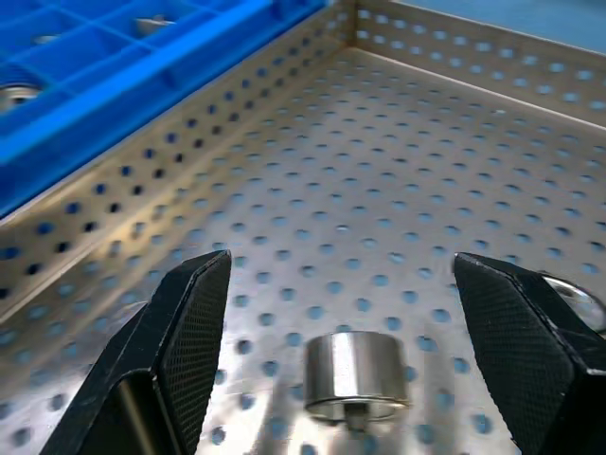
(1) What does the roller measure across?
Solution: The roller: about 3.6 cm.
(2) distance camera the roller
Solution: Around 12.4 cm.
